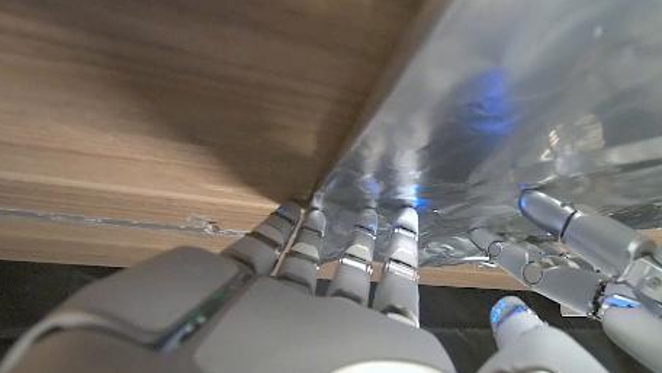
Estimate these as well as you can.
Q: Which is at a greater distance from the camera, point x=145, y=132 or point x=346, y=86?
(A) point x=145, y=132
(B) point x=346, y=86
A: (A) point x=145, y=132
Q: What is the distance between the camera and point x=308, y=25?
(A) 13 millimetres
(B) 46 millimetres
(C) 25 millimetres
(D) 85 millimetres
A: (D) 85 millimetres
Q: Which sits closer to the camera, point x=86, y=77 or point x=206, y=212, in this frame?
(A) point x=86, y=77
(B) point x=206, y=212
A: (A) point x=86, y=77
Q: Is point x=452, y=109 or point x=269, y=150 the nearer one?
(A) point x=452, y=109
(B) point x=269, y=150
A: (A) point x=452, y=109
